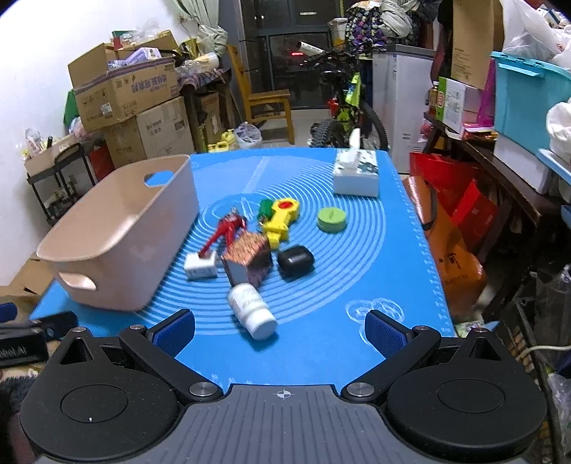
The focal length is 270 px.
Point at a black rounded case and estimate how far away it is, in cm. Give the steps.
Pixel: (296, 261)
Edges: (278, 269), (313, 255)
Span in the image = √((313 - 278)² + (269 - 255)²) = 38 px
True span ≈ 5.0 cm
Depth = focal length × true span / span in the image = 270 × 5.0 / 38 = 35.5 cm
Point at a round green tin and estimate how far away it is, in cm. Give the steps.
Pixel: (332, 219)
Edges: (316, 220), (346, 220)
Span in the image = 346 - 316 = 30 px
True span ≈ 4.9 cm
Depth = focal length × true span / span in the image = 270 × 4.9 / 30 = 44.1 cm
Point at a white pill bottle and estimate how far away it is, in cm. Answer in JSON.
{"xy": [251, 309], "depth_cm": 28.3}
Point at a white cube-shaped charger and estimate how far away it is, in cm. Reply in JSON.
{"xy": [201, 265], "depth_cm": 36.4}
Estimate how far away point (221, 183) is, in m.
0.612
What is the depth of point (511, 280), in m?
0.608
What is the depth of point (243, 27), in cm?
181.4
